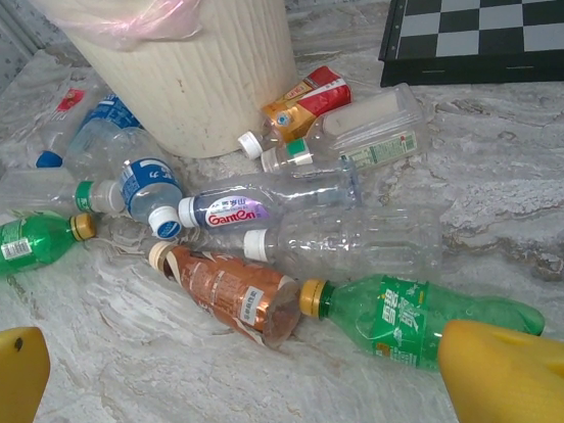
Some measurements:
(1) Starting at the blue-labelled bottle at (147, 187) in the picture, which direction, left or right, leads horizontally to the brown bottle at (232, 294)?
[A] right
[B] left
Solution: [A] right
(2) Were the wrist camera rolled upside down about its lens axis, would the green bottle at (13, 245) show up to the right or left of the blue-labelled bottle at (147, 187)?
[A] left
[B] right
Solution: [B] right
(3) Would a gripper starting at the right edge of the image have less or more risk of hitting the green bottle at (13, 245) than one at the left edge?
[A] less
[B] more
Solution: [A] less
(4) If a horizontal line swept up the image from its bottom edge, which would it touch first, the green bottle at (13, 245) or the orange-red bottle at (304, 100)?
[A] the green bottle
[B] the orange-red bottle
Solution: [A] the green bottle
